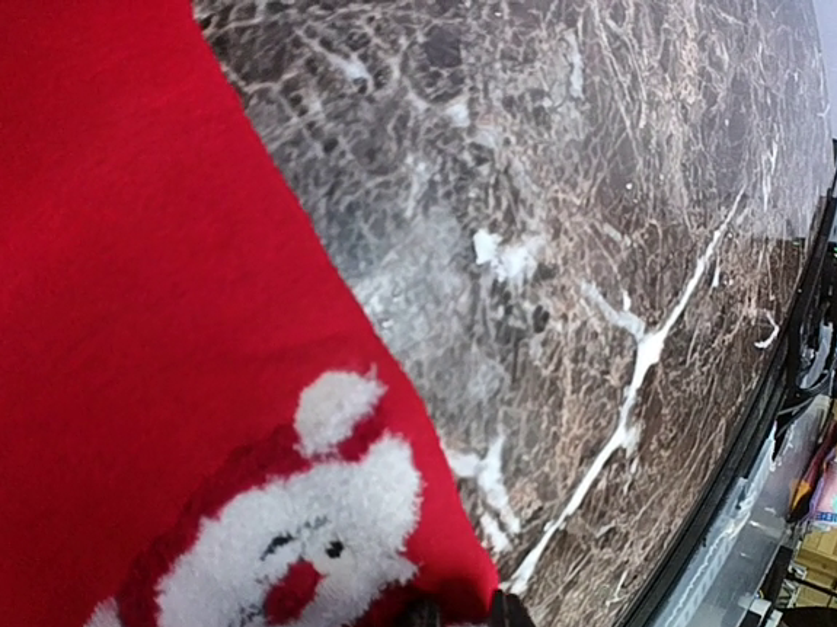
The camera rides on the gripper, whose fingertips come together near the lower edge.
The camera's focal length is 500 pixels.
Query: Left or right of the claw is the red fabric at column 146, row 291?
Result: left
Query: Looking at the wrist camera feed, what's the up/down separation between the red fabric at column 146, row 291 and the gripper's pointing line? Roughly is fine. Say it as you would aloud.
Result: three inches up
